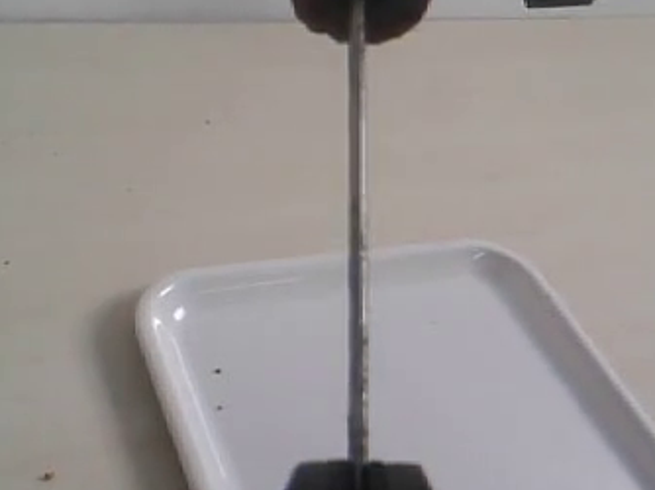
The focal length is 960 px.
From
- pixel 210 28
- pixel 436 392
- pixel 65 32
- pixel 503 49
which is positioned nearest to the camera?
pixel 436 392

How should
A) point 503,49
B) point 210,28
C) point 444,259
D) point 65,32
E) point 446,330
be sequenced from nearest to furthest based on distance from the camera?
point 446,330
point 444,259
point 65,32
point 210,28
point 503,49

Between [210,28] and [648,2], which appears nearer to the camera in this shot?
[210,28]

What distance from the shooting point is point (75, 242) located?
0.399 meters

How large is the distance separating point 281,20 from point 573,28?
0.719 ft

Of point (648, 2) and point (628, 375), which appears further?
point (648, 2)

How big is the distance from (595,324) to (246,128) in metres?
0.196

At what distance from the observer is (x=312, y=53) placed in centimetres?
56.2

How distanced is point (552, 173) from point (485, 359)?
0.536ft

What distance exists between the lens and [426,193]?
19.13 inches

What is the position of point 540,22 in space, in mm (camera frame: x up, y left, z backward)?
(154, -147, -670)

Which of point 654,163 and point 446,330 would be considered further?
point 654,163

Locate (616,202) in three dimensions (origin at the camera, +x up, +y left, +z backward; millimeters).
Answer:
(23, -158, -523)

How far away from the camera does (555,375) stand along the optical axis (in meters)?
0.407

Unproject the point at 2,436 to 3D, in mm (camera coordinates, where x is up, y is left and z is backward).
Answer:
(-64, 108, -324)

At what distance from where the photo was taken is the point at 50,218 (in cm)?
40.7

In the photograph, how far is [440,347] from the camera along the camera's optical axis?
40.3 cm

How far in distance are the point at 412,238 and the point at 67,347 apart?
0.173 metres

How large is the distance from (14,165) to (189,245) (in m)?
0.084

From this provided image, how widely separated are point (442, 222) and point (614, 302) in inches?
3.58

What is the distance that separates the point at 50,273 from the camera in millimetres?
383

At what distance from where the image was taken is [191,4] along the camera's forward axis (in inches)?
21.80

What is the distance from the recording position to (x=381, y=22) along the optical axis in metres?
0.131
